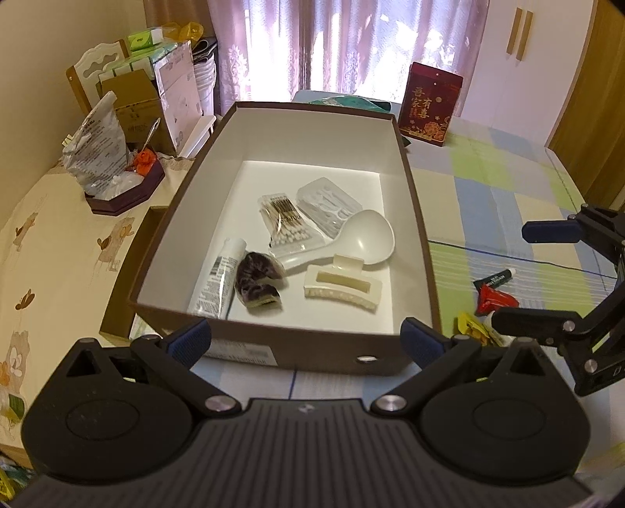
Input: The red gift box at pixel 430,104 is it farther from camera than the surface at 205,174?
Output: Yes
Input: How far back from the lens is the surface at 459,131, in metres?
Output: About 0.598 m
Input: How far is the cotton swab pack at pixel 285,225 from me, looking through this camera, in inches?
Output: About 14.6 in
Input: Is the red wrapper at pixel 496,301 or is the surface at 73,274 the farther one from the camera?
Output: The surface at 73,274
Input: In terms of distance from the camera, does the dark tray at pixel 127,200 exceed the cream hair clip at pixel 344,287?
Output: Yes
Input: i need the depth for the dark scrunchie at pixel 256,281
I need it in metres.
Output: About 0.327 m
